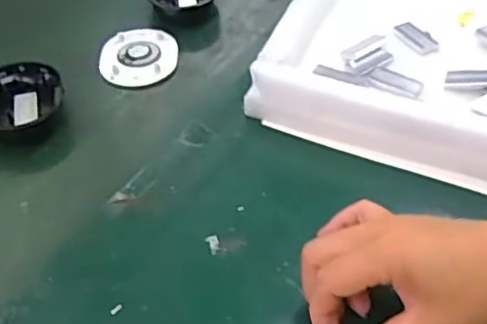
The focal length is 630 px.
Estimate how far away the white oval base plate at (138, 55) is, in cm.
59.2
